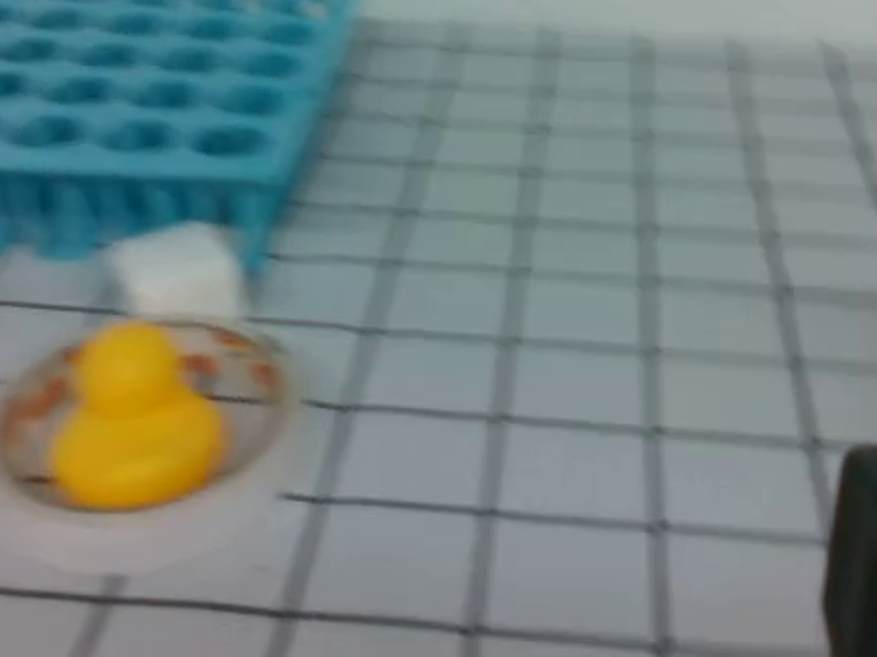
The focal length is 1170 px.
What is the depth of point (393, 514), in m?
0.326
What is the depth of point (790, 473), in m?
0.345
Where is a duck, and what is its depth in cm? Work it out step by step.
Pixel: (140, 442)
Endpoints: (77, 355), (172, 500)
Size in pixels = √((172 − 77)² + (500 − 355)²) = 173 px
Actual size ≈ 4.8 cm
Distance from the camera = focal length × actual size ÷ size in pixels = 1170 × 4.8 ÷ 173 = 32.5 cm
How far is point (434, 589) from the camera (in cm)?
30.5
